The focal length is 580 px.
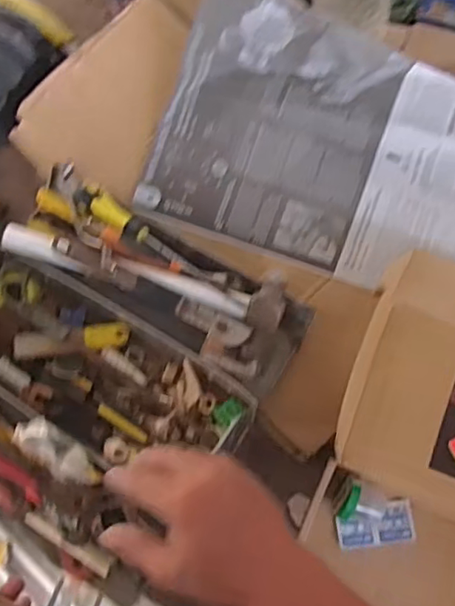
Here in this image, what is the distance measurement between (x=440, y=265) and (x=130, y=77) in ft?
1.538

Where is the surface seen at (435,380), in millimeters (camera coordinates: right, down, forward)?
(236, 89, 644)

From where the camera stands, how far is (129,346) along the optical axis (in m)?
0.712

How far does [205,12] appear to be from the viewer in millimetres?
708

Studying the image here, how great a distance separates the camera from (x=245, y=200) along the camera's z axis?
0.730m

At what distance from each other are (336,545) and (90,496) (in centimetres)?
27.3

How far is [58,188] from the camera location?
0.730 m

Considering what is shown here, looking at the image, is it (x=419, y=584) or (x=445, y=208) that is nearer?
(x=419, y=584)

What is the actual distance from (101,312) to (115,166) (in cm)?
21.3

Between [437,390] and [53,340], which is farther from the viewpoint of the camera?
[53,340]

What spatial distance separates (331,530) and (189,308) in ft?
0.963

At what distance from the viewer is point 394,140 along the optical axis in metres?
0.735

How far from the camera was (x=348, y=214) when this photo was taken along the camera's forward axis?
0.703 meters

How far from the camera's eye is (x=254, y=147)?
2.418 feet

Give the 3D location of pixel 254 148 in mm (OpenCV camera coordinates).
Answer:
(36, -189, 737)

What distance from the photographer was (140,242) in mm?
681

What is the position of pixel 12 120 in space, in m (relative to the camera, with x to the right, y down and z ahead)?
(-0.286, -0.242, 0.816)

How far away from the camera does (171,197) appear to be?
74.4cm

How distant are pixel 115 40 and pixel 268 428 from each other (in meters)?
0.531

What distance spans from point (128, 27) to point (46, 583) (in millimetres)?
1233
